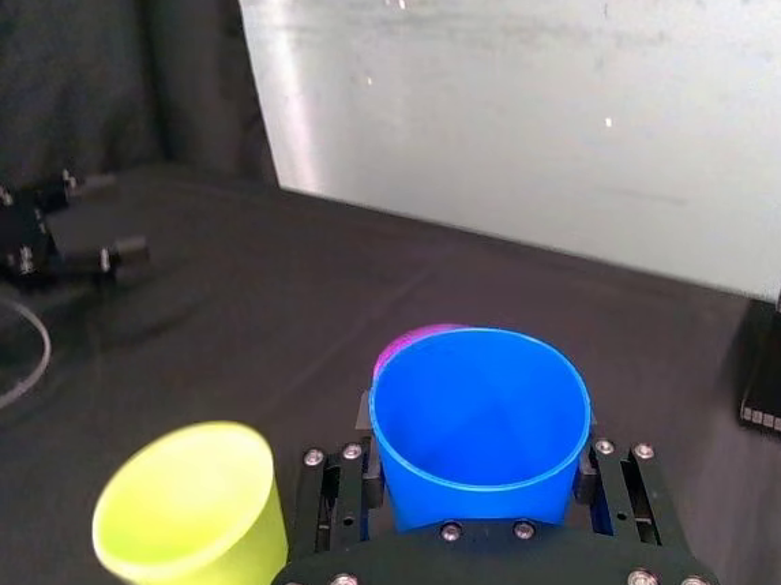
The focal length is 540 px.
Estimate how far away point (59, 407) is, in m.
0.365
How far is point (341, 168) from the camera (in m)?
1.002
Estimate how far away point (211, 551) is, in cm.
17.5
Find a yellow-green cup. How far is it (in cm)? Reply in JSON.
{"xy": [190, 527], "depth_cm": 22.7}
